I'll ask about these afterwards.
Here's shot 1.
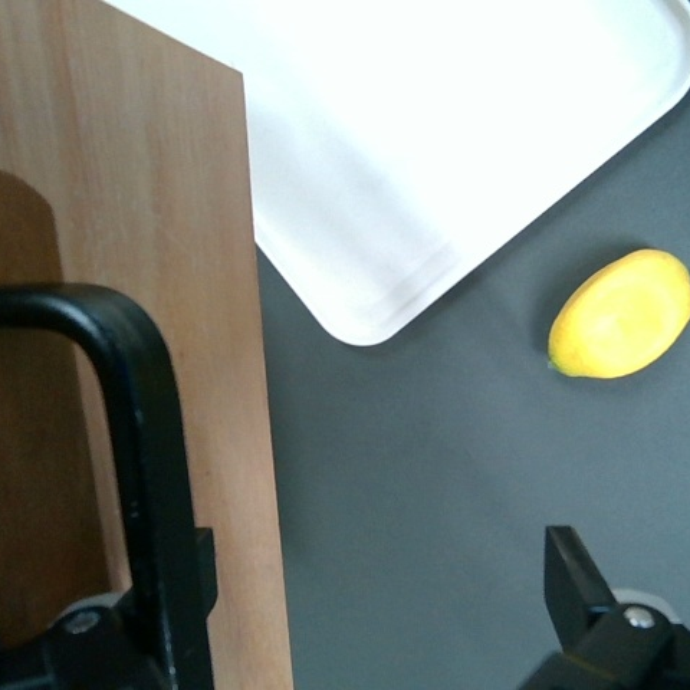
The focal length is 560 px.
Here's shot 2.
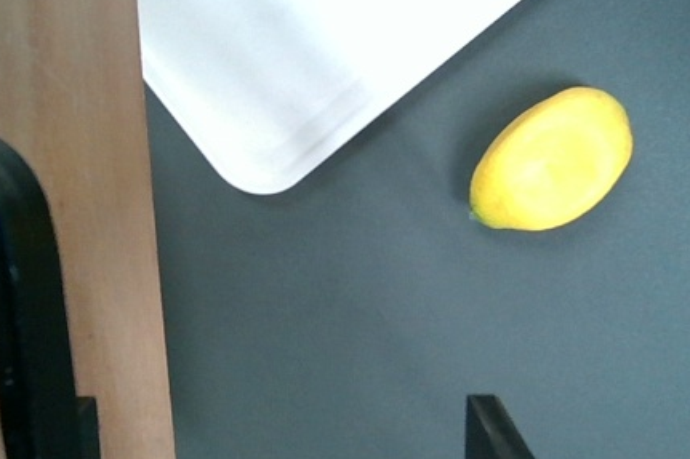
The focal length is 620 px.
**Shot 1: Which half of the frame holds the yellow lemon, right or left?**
right

